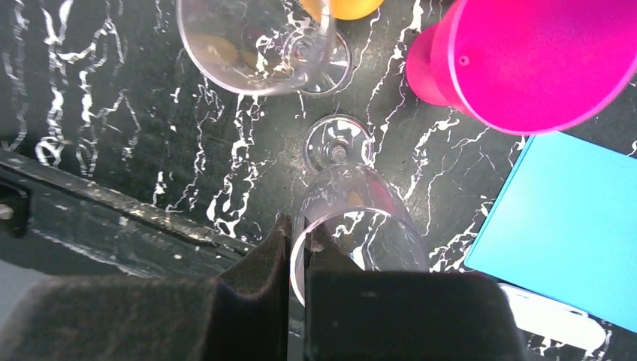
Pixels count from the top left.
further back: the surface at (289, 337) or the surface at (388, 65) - the surface at (388, 65)
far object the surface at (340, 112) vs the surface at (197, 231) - the surface at (197, 231)
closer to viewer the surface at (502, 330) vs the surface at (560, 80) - the surface at (502, 330)
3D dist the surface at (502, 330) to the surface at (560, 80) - 0.196 m
